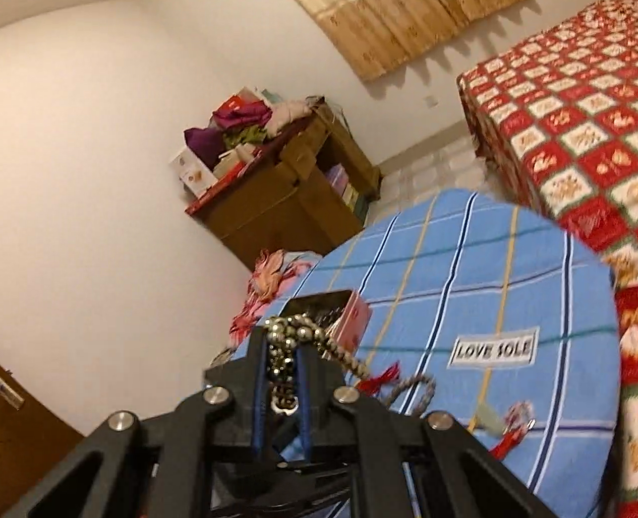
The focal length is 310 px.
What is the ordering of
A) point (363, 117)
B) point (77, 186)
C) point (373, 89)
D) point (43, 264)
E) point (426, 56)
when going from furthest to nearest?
point (363, 117)
point (373, 89)
point (426, 56)
point (77, 186)
point (43, 264)

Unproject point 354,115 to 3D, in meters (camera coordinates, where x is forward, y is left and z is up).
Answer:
(2.150, -0.296, 1.074)

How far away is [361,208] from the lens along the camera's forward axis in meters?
2.06

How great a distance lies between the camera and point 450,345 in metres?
0.30

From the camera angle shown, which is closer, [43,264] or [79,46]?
[43,264]

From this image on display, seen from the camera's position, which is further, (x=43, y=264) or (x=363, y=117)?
(x=363, y=117)

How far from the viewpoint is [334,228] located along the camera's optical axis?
60.03 inches

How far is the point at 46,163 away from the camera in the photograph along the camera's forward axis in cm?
93.9

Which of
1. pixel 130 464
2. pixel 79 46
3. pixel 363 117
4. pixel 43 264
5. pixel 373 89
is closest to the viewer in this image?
pixel 130 464

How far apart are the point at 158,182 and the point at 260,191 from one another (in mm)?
583

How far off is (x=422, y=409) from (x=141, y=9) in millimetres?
3075

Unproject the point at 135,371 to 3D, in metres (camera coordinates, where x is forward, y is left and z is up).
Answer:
(1.057, 0.747, -0.477)

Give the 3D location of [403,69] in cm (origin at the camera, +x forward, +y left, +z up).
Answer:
(181.3, -63.3, 130.8)

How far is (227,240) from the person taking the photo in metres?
1.64

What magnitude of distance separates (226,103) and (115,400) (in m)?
1.82

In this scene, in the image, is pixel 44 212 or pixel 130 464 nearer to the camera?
pixel 130 464

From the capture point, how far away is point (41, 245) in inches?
34.20

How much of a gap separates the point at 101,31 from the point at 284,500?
253.4 centimetres

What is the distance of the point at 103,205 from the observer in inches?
45.35

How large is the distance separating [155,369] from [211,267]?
0.62 meters

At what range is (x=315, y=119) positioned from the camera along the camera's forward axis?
72.79 inches

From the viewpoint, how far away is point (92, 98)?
1.19m

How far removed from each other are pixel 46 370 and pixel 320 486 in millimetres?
1194
